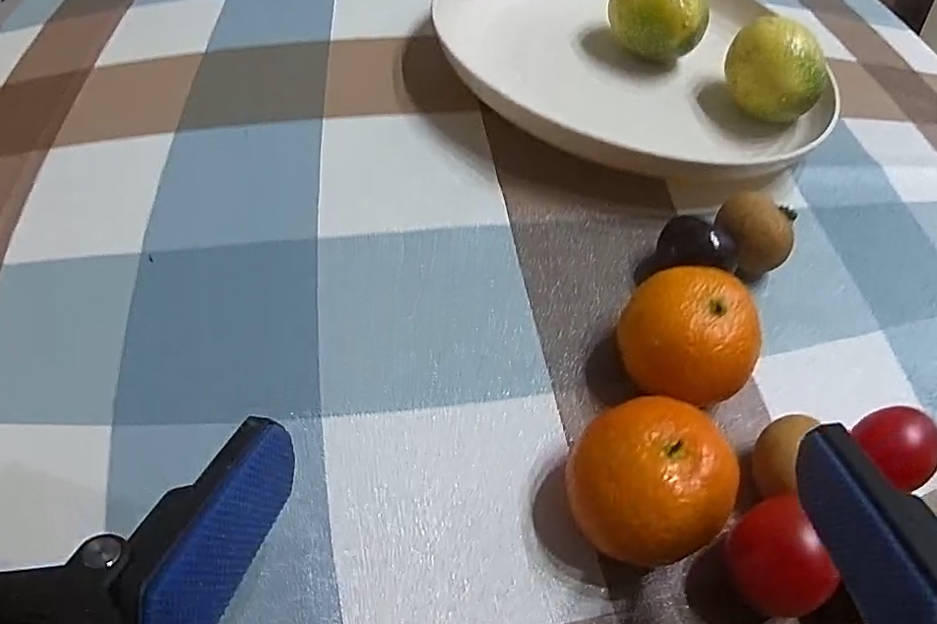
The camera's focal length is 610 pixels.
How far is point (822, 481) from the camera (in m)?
0.09
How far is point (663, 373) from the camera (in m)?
0.18
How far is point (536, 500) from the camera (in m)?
0.18
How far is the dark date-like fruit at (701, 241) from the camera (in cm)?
23.8
